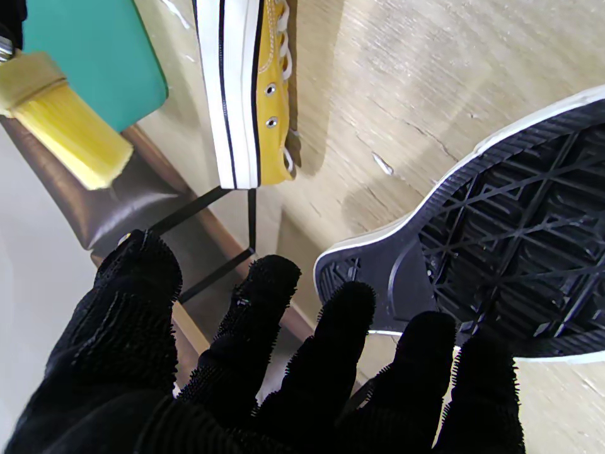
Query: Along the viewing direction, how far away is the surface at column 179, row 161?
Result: 0.600 m.
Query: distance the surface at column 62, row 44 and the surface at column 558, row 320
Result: 0.461 m.
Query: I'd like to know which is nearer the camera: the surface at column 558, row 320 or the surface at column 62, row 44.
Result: The surface at column 558, row 320.
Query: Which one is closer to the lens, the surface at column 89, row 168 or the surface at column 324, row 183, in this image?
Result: The surface at column 89, row 168.
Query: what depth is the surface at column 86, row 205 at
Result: 0.538 m.
